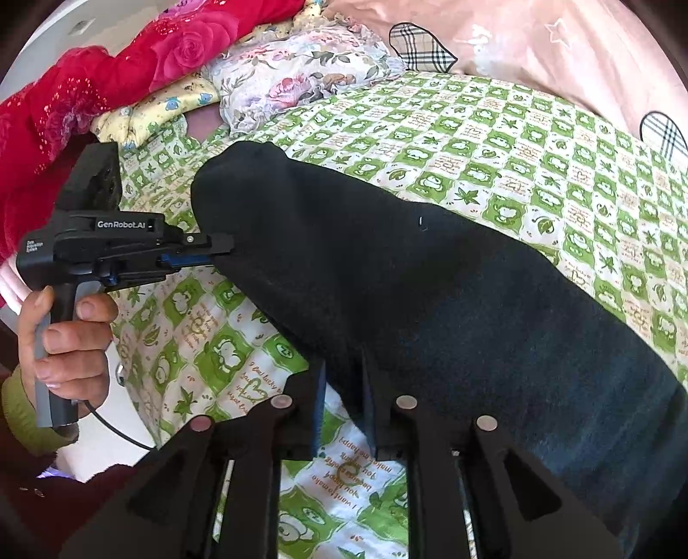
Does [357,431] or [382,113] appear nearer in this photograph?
[357,431]

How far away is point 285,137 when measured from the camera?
357mm

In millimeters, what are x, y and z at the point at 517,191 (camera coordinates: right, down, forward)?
(175, -91, 209)

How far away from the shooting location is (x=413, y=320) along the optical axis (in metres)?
0.132

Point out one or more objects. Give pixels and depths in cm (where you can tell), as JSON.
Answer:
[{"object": "red blanket", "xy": [108, 73]}, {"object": "floral pillow", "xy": [301, 73], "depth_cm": 39.7}]

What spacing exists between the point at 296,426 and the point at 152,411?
0.172 meters

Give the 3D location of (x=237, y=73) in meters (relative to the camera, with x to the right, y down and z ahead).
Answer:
(-0.208, -0.420, 0.374)

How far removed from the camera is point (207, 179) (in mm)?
254

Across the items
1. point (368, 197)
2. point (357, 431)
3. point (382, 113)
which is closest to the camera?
point (357, 431)

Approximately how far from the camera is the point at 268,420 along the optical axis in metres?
0.068

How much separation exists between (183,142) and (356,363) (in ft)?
1.864

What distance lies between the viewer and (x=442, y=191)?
22.9 centimetres

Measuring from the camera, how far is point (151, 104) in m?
0.322

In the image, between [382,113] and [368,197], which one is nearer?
[368,197]

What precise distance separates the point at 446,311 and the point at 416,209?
8.2cm

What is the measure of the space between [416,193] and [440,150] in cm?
9.2

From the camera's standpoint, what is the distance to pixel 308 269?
0.550ft

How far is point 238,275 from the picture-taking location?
0.574ft
